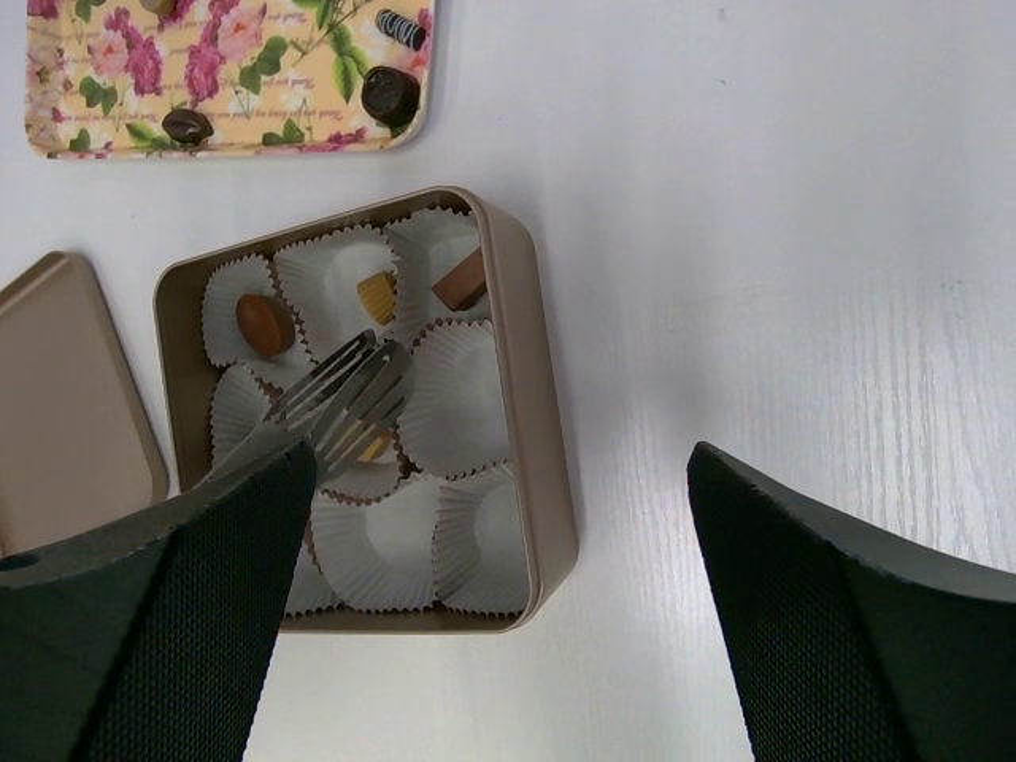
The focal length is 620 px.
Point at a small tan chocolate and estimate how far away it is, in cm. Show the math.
Location: (461, 289)
Opposite edges: (454, 267), (479, 298)
Span in the image = sqrt((479 - 454)^2 + (298 - 267)^2) = 40 px
True span: about 1.8 cm
Depth = focal length * true span / span in the image = 620 * 1.8 / 40 = 27.9 cm
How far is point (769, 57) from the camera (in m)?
0.26
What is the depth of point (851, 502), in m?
0.25
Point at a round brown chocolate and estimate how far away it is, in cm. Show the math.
Location: (389, 96)
Opposite edges: (363, 88), (418, 107)
Span in the image = sqrt((418 - 363)^2 + (107 - 88)^2) = 58 px
True span: about 2.9 cm
Depth = focal length * true span / span in the image = 620 * 2.9 / 58 = 31.0 cm
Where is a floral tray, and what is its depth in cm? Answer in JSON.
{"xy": [273, 70], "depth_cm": 34.3}
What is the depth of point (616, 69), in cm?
27.9
